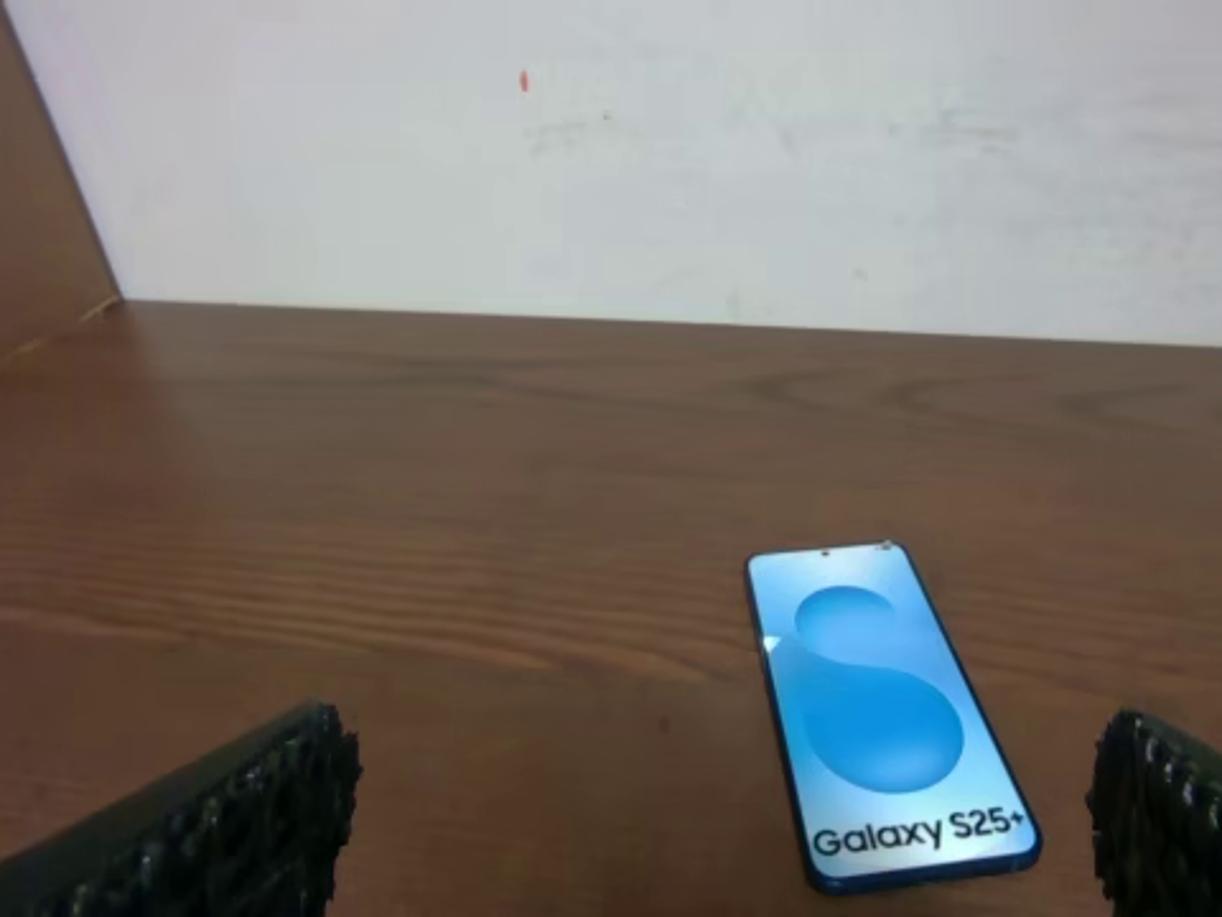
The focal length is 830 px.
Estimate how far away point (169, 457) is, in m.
0.454
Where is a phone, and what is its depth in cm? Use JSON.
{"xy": [915, 816], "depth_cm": 26.1}
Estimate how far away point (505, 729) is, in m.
0.300
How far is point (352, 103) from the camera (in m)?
0.558
